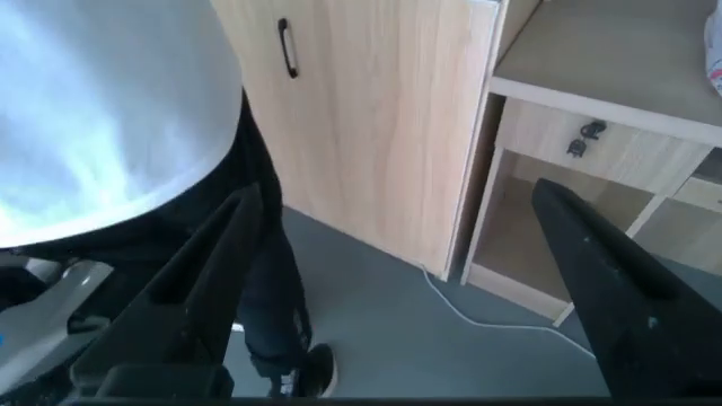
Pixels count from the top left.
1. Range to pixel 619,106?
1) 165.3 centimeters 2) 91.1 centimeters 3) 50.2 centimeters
3
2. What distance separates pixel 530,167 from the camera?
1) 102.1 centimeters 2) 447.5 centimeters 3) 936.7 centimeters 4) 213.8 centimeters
1
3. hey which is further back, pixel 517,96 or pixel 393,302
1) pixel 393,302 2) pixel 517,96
1
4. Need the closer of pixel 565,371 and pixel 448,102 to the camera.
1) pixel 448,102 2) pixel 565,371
1
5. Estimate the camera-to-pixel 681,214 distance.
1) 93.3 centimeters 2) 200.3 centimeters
1
